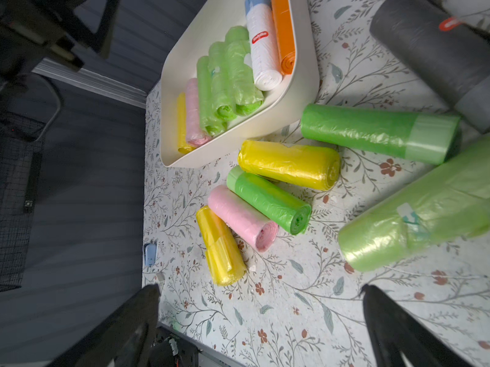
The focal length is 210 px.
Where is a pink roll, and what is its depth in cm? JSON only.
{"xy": [242, 217], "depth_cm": 30.9}
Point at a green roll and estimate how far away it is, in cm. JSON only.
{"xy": [480, 187], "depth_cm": 14.5}
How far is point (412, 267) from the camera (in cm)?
20.4
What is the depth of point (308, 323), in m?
0.27
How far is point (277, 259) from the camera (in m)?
0.32
